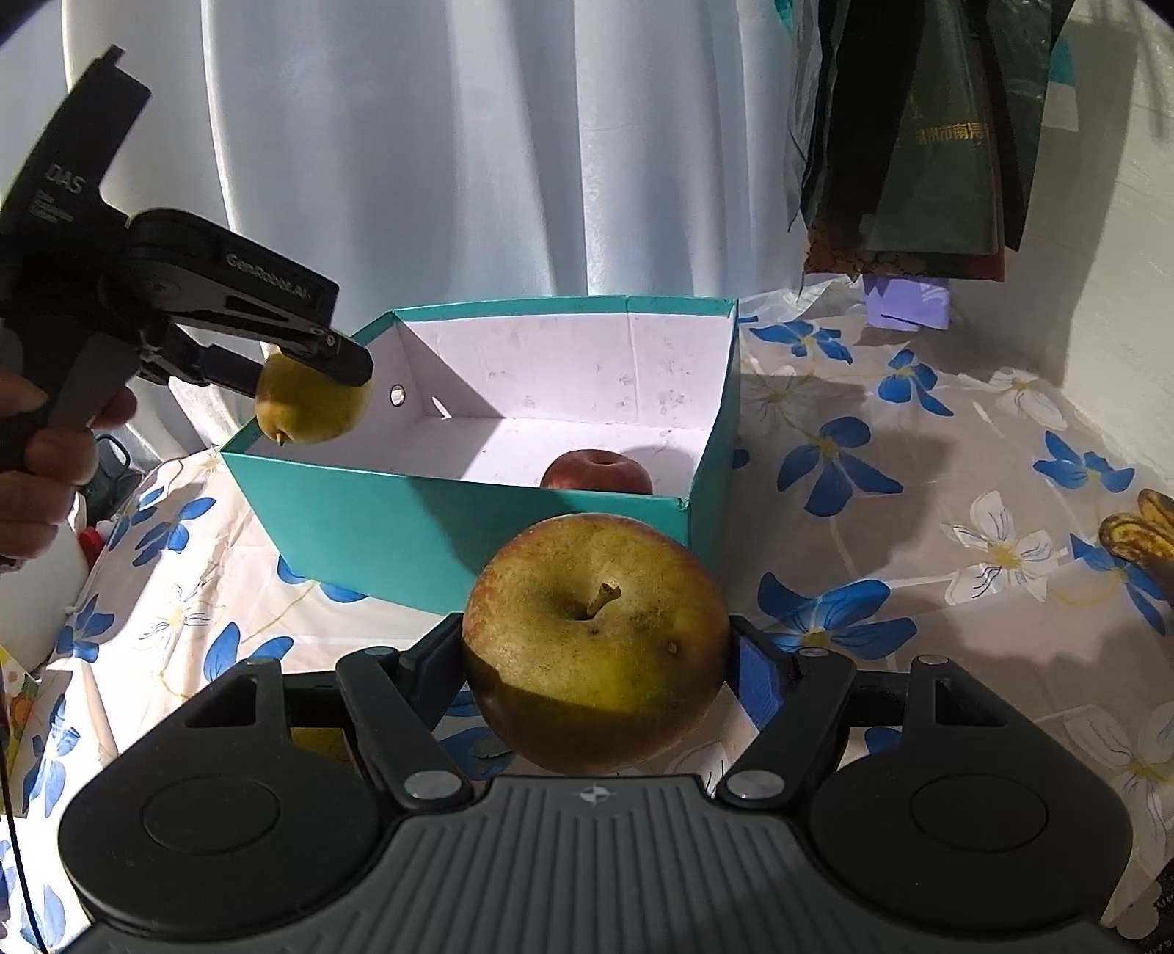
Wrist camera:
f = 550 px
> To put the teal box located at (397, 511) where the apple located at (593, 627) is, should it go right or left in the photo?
right
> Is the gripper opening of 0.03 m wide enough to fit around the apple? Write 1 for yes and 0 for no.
0
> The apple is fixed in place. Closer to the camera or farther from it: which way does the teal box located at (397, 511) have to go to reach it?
closer
